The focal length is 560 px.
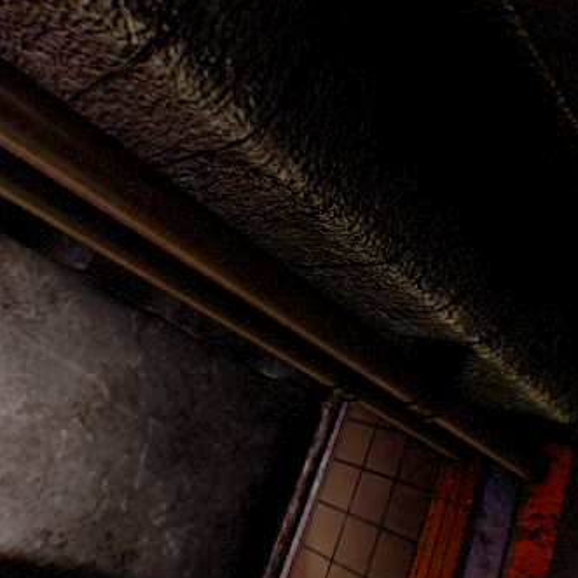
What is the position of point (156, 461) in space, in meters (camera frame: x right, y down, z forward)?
(-0.90, 1.18, 4.00)

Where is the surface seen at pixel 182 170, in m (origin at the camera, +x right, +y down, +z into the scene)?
(-0.41, -0.47, 2.20)

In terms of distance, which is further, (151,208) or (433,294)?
(433,294)

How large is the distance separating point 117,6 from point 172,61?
0.19 m

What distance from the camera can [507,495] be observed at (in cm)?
355

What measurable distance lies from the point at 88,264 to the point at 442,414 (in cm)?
236

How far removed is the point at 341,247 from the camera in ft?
7.43

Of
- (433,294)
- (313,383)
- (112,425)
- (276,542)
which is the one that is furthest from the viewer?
(313,383)

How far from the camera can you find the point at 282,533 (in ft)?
14.9

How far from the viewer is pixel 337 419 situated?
4882 millimetres

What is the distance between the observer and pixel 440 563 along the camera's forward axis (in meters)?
3.64

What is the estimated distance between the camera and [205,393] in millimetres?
4232

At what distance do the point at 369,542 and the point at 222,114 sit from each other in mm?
3446

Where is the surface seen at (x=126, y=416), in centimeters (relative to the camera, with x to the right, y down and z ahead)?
(-106, 84, 386)

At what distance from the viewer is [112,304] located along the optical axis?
378cm

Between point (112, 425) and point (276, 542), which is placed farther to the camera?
point (276, 542)

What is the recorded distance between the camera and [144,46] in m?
1.58

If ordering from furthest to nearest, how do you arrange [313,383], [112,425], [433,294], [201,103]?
[313,383]
[112,425]
[433,294]
[201,103]

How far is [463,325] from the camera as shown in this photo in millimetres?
2587

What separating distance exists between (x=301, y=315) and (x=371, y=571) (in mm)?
2655

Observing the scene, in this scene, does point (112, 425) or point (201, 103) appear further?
point (112, 425)

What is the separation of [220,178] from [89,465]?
95.2 inches

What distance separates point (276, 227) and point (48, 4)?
1.13 m
